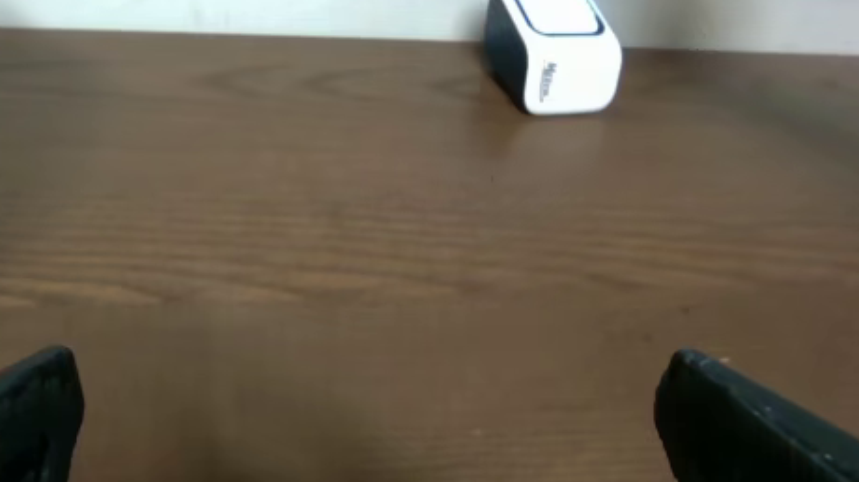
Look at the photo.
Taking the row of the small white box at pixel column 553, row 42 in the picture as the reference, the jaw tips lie below it.
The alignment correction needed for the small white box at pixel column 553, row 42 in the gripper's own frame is 15.1 centimetres right and 5.2 centimetres down.
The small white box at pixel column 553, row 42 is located 44.2 centimetres from the end effector's fingertips.
